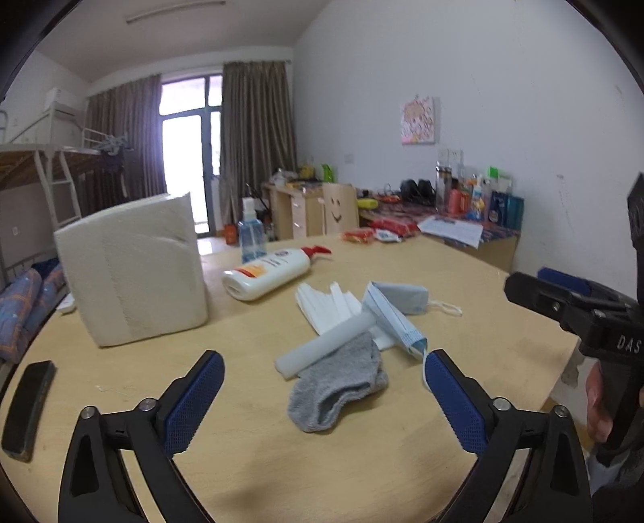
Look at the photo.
Out of the point at x=456, y=211 and the point at x=411, y=261, which is closer in?

The point at x=411, y=261 is closer.

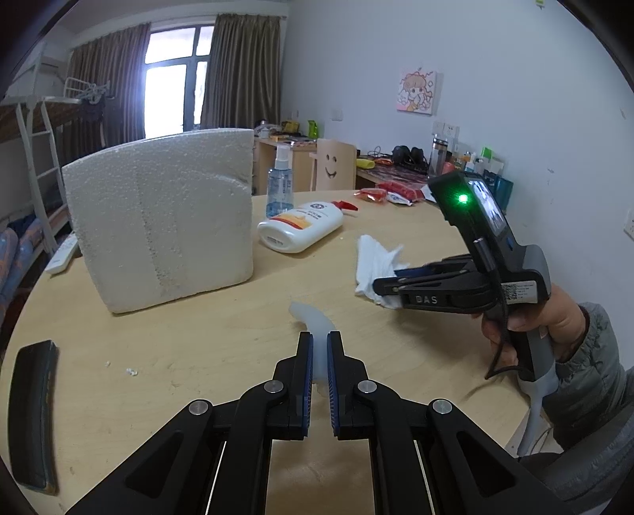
Out of the point at x=261, y=192 and the point at x=262, y=405, which is closer in?

The point at x=262, y=405 is closer.

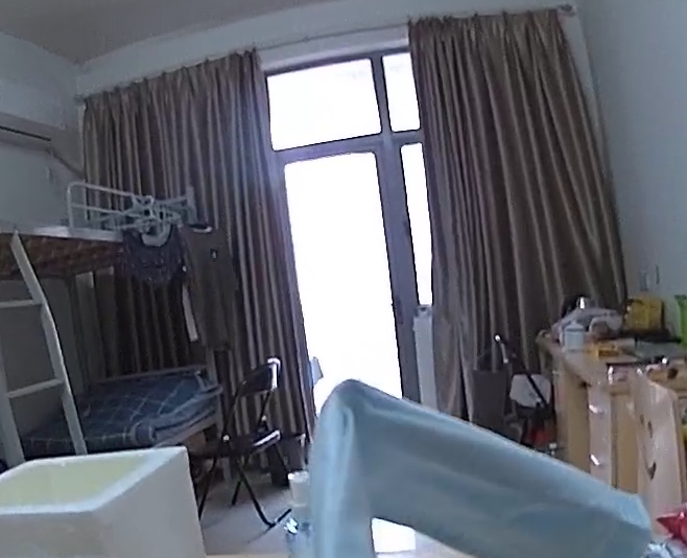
Out of the point at x=315, y=80 and the point at x=481, y=405, which is closer in?

The point at x=481, y=405 is closer.

